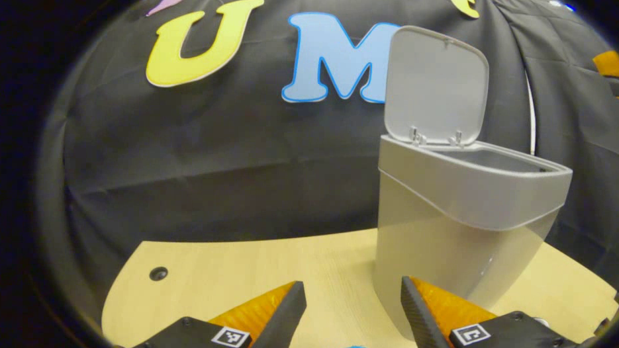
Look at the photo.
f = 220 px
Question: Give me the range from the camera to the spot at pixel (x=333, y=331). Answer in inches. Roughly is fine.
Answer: 9 in

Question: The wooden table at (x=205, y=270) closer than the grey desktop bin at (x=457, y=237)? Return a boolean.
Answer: false

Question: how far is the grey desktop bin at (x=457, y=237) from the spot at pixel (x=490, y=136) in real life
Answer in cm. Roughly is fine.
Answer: 86 cm

